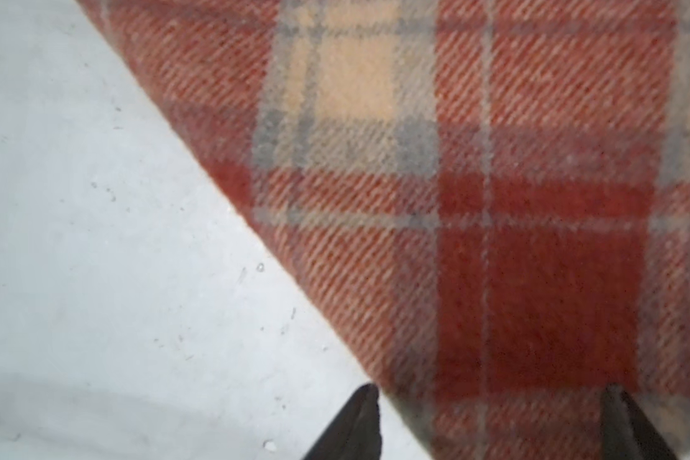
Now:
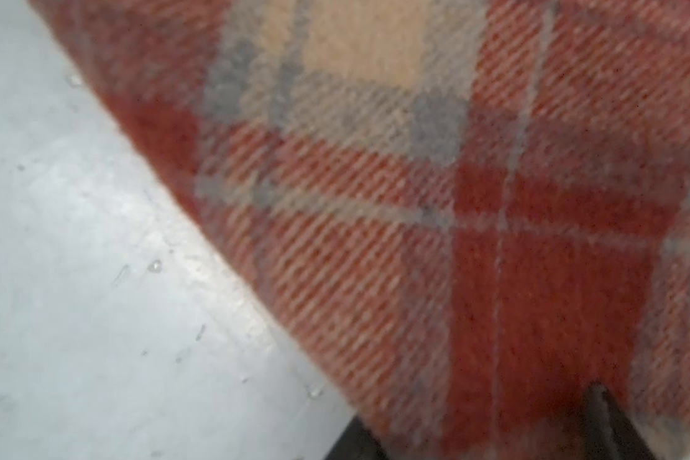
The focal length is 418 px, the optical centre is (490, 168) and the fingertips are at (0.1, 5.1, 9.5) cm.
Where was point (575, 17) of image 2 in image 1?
[510, 33]
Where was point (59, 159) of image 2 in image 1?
[198, 202]
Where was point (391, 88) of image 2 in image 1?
[377, 122]
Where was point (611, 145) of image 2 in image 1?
[567, 138]
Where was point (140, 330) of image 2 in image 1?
[257, 312]
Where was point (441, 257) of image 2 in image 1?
[427, 253]
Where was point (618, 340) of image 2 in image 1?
[619, 319]
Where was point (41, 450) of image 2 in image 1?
[215, 391]
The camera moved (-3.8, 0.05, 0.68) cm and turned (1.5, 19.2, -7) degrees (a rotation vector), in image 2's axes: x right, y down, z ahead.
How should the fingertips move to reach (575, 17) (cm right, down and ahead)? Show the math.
In image 1: (510, 33)
Lens distortion: small
Corrected for the turn = (510, 33) rotated by (-1.5, -19.2, 7) degrees = (384, 35)
Shift in x = 384 − 575 = -191 px
Pixels from centre = 384 − 490 = -106 px
Depth = (focal length × move right − pixels from centre × move ahead) / shift = (418 × (-3.8) − (-106) × 0.68) / (-191) = (-1588.4 − (-72.08)) / (-191) = -1516.32 / (-191) = 7.9 cm
Right of the camera ≈ 1.6 cm
Down from the camera ≈ -2.7 cm
From the fingertips = (right, down, depth) − fingertips = (1.6, -2.7, 7.9) − (0.1, 5.1, 9.5) = (1.5, -7.8, -1.6) cm
Between the fingers? no
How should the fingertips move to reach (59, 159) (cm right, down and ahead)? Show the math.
In image 1: (198, 202)
Lens distortion: small
Corrected for the turn = (198, 202) rotated by (-1.5, -19.2, 7) degrees = (-93, 168)
Shift in x = -93 − 59 = -152 px
Pixels from centre = -93 − 490 = -583 px
Depth = (focal length × move right − pixels from centre × move ahead) / shift = (418 × (-3.8) − (-583) × 0.68) / (-152) = (-1588.4 − (-396.44)) / (-152) = -1191.96 / (-152) = 7.8 cm
Right of the camera = (x − centre x) × depth / focal length = (59 − 490) × 7.8 / 418 = -8.0 cm
Down from the camera = (y − centre y) × depth / focal length = (159 − 168) × 7.8 / 418 = -0.2 cm
From the fingertips = (right, down, depth) − fingertips = (-8.0, -0.2, 7.8) − (0.1, 5.1, 9.5) = (-8.1, -5.3, -1.7) cm
Between the fingers? no
